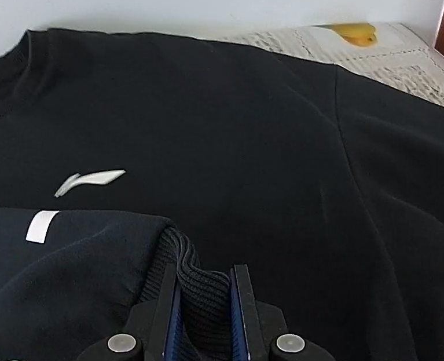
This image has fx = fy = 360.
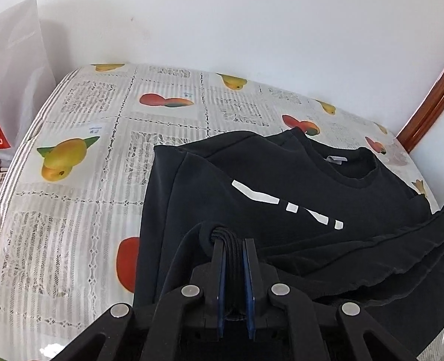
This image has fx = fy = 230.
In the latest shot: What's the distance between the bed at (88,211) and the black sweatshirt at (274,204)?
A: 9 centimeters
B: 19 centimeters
B
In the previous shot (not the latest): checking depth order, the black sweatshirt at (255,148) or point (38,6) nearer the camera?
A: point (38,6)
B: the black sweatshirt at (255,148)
B
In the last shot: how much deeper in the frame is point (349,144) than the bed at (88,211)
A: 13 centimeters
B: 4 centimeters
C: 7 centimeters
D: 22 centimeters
D
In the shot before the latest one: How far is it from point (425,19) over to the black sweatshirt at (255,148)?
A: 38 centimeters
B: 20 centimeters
A
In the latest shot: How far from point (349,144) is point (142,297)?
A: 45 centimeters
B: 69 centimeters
A
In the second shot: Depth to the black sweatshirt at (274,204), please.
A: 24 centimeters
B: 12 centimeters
A
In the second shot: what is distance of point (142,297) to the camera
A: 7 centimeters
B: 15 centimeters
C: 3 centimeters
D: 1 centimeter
B
